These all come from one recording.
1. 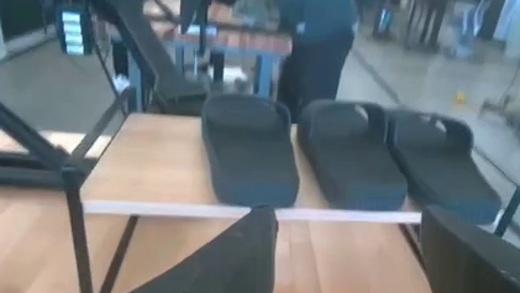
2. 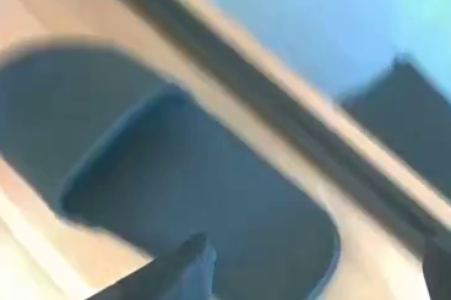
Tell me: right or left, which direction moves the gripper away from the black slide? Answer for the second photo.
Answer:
right
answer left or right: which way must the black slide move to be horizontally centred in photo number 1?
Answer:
left
